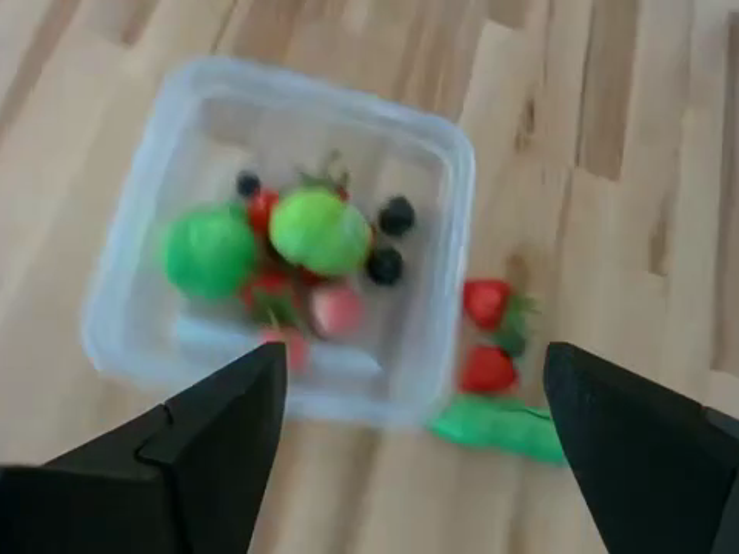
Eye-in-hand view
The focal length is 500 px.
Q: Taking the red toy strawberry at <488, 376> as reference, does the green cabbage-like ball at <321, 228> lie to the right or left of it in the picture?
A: Left
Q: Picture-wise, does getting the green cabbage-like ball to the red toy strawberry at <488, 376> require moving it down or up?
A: Down
